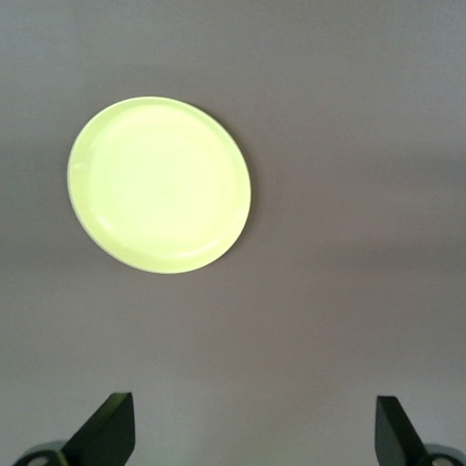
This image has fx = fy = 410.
> Judging by the image, how wide do you think the yellow plate is in meters? Answer in JSON.
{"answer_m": 0.186}
